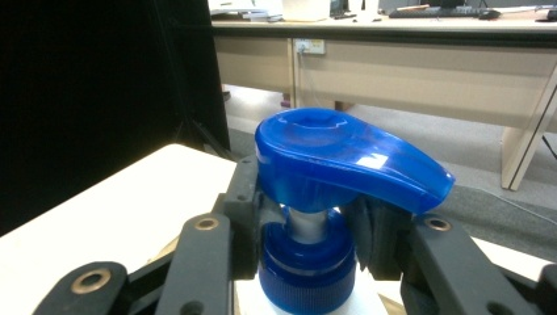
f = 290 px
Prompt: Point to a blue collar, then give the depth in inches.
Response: [306, 269], 3.2 inches

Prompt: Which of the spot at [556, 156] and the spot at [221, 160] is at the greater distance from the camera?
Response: the spot at [556, 156]

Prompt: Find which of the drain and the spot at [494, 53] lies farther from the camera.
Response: drain not visible

